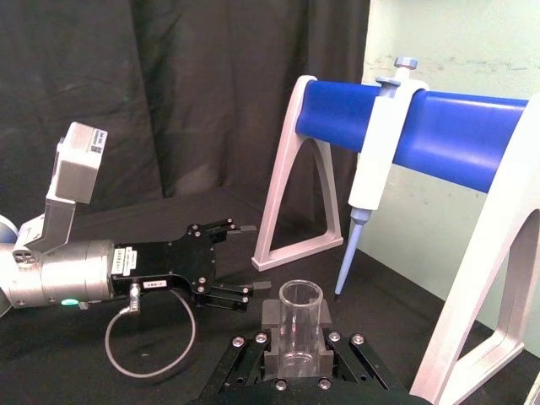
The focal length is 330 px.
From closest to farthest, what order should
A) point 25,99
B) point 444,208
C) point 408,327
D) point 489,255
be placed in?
point 489,255
point 408,327
point 25,99
point 444,208

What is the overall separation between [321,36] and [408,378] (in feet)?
2.22

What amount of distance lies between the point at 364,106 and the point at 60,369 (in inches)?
16.52

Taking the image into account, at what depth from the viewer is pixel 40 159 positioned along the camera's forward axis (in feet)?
1.98

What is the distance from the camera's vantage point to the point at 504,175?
8.99 inches

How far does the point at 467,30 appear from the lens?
23.84 inches

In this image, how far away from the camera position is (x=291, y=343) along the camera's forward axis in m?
0.14

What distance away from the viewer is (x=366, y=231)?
0.95m

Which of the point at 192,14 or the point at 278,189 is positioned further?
the point at 192,14

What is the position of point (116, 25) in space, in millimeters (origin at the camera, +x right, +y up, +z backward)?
(-269, 313, -580)

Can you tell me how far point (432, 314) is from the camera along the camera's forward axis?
42.5 cm

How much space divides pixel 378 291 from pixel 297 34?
57.0 cm

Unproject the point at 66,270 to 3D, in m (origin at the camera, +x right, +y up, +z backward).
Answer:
(-0.177, -0.059, -0.287)

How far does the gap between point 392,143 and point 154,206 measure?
550 mm

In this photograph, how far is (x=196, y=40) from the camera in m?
0.67

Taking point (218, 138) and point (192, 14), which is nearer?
point (192, 14)

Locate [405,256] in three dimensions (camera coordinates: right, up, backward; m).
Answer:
(0.351, -0.139, -0.855)

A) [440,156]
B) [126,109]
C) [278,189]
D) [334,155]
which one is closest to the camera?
[440,156]

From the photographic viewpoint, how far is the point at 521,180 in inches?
8.67

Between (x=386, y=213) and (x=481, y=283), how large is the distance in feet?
2.13

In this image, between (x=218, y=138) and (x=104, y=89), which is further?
(x=218, y=138)

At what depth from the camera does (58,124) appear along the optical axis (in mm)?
595

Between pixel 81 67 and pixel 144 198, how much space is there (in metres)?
0.28
